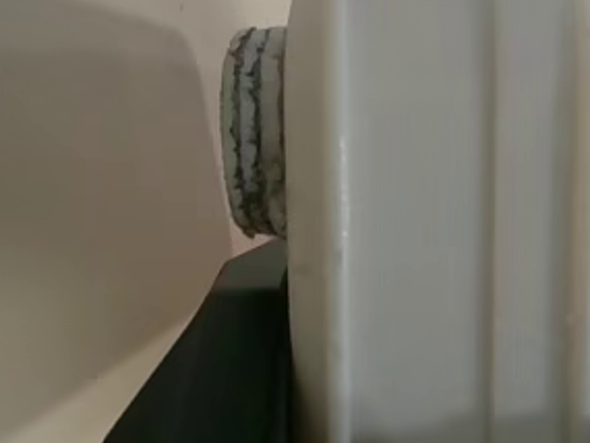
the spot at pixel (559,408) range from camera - 6.3 cm.
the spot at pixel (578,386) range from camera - 6.2 cm.
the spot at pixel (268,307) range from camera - 7.6 cm.
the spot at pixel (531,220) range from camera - 6.3 cm.
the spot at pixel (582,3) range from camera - 6.4 cm.
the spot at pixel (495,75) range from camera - 6.4 cm.
